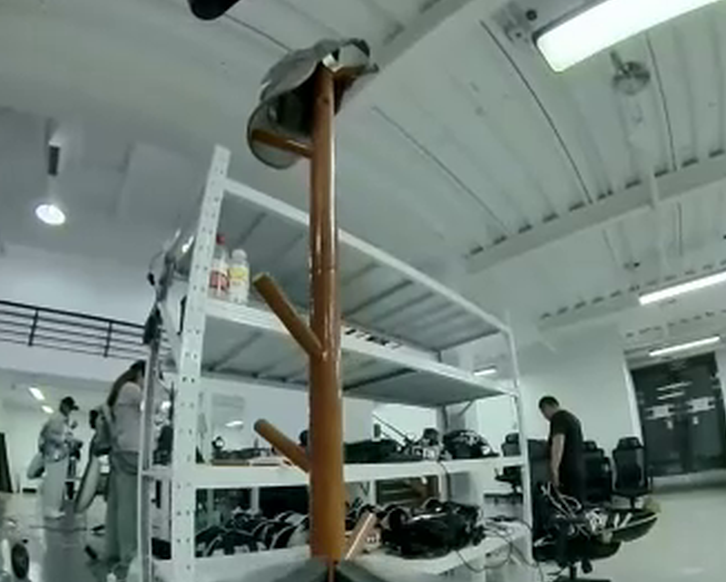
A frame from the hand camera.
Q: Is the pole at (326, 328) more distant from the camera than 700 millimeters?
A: no
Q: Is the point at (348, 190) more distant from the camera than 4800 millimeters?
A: no
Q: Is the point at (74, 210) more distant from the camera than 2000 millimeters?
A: yes
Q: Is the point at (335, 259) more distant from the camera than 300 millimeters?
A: yes
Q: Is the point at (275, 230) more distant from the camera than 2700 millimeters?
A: no
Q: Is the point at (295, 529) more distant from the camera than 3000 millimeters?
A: no
